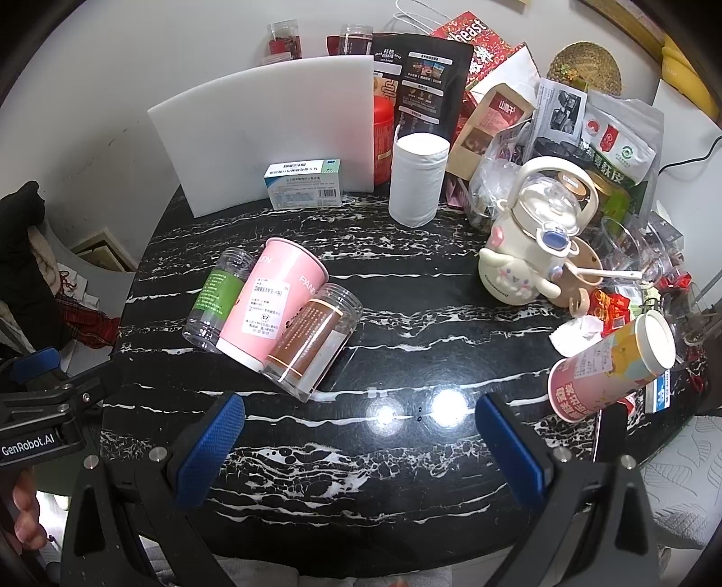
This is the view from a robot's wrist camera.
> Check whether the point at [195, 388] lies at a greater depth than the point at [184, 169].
no
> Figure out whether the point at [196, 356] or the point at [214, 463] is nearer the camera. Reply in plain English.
The point at [214, 463], it seems.
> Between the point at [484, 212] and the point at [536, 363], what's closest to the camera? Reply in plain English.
The point at [536, 363] is closest.
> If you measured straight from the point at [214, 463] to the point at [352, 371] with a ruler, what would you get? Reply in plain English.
I get 0.233 metres.
